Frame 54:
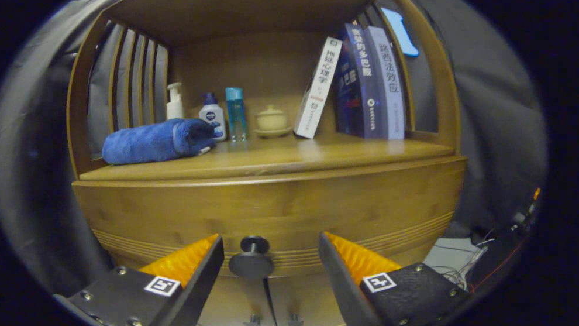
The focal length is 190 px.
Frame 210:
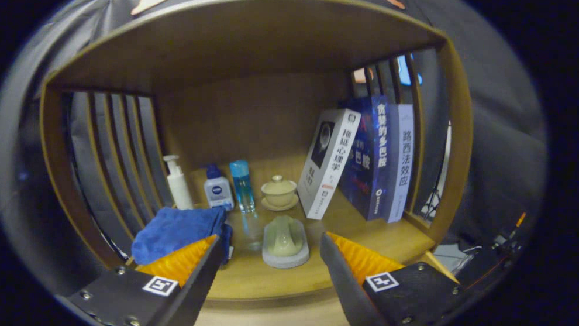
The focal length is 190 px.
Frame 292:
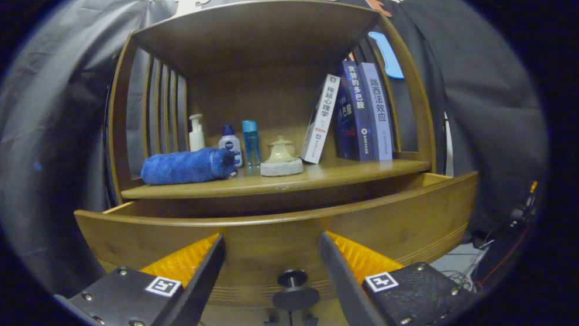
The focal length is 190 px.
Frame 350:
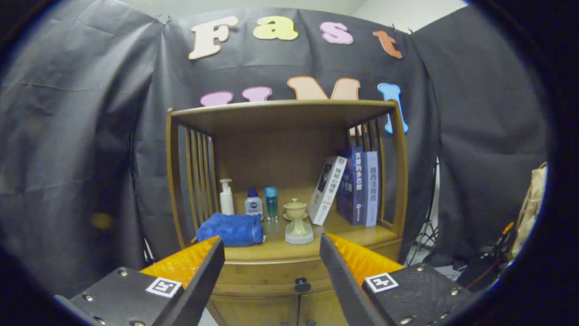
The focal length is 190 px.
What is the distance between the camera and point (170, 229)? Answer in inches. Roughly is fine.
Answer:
Looks like 26 inches.
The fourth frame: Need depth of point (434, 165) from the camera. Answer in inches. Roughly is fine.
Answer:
It's about 36 inches away.
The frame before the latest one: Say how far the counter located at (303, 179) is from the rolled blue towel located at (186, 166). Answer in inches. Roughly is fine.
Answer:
The distance is about 8 inches.
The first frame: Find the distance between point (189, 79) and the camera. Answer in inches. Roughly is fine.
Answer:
About 18 inches from the camera.
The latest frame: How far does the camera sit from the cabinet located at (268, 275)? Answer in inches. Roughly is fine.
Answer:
About 14 inches from the camera.
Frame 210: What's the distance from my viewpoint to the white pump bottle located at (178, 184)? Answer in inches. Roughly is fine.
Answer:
15 inches, roughly.
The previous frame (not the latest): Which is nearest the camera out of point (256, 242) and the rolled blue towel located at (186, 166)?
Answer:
That would be point (256, 242).
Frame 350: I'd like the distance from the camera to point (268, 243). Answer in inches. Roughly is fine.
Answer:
Roughly 18 inches from the viewpoint.
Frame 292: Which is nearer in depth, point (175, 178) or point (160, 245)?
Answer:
Looks like point (160, 245).
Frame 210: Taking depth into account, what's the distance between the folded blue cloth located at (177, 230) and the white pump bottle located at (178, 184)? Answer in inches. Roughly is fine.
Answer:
I get 6 inches.
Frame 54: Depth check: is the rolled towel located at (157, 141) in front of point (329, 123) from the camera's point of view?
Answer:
Yes.
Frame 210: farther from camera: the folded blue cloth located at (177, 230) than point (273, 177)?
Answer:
No.
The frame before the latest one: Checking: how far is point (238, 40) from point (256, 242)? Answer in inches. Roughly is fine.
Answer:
~20 inches
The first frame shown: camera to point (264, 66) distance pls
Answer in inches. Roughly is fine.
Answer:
I'd estimate 18 inches.
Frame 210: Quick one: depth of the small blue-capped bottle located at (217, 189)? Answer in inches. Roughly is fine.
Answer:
It's about 17 inches away.
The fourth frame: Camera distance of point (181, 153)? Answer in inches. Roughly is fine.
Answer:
Around 26 inches.
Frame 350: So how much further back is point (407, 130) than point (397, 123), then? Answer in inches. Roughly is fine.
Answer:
Something like 17 inches.
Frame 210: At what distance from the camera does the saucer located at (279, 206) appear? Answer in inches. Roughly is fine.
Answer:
Estimated at 17 inches.
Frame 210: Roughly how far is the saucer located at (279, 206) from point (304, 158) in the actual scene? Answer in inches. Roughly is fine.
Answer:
Just about 7 inches.
